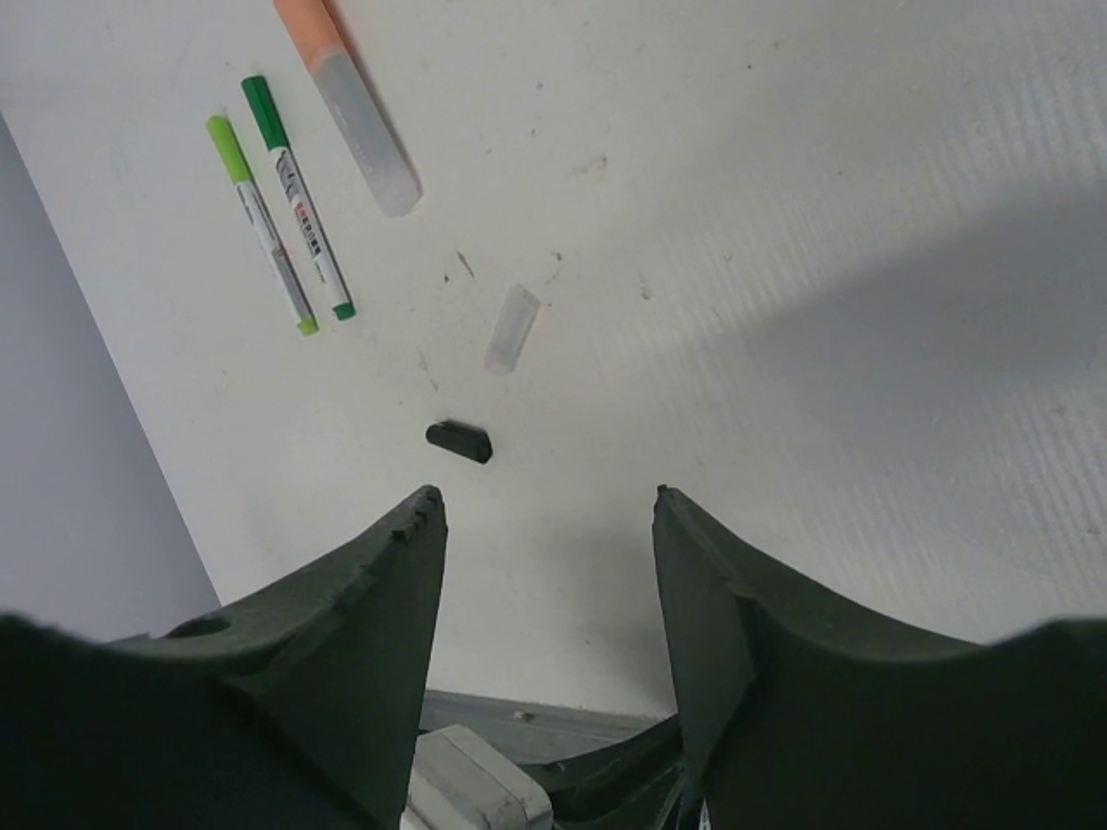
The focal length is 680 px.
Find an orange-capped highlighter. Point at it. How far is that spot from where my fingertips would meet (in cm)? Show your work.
Where the fingertips would meet: pixel (549, 499), depth ≈ 14.9 cm
Orange-capped highlighter: pixel (313, 30), depth ≈ 30.1 cm
Ahead = object depth - fingertip depth = 30.1 - 14.9 = 15.2 cm
Right of the fingertips ≈ -10.8 cm
Down from the fingertips ≈ -19.3 cm
Straight-line distance = sqrt(ahead^2 + right^2 + down^2) = sqrt(15.2^2 + (-10.8)^2 + (-19.3)^2) = 26.8 cm
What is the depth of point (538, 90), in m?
0.249
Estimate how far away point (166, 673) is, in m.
0.044
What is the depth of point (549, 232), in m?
0.268
